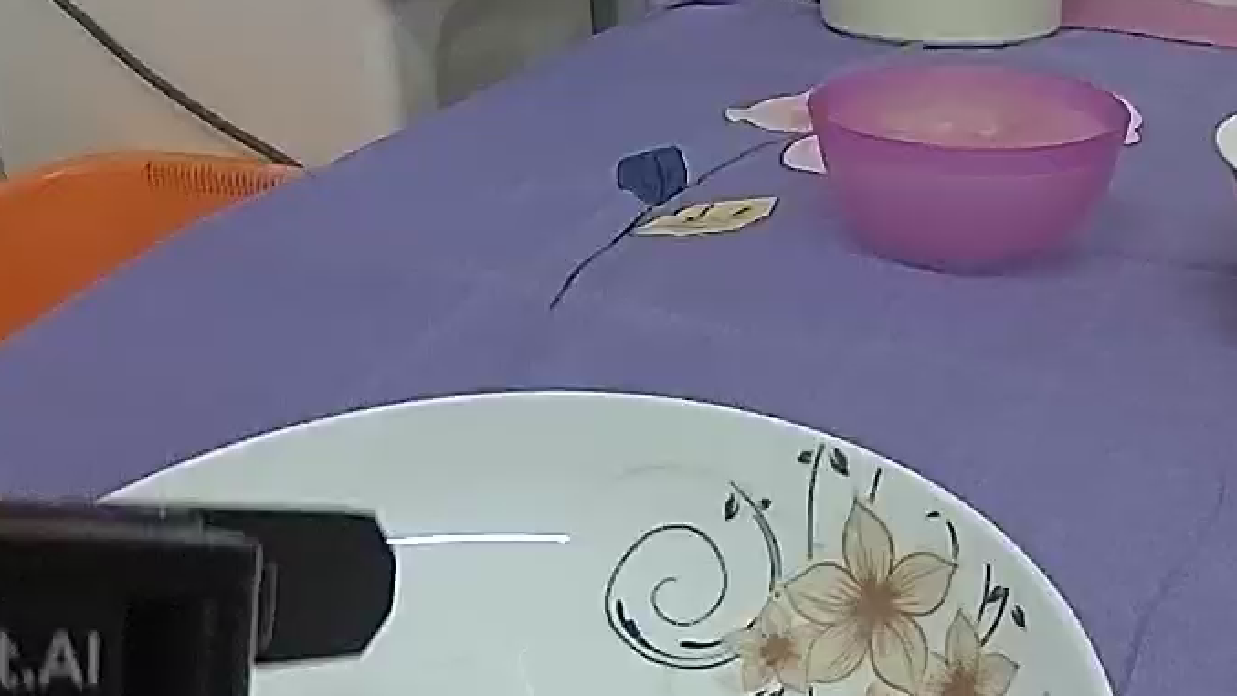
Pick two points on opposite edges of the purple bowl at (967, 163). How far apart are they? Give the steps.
Actual size ≈ 8.7 cm
Opposite edges: (824, 168), (1115, 168)
Size in pixels = 1115 - 824 = 291 px
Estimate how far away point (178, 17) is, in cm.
74.6
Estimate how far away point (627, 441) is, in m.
0.193
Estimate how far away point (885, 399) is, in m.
0.338
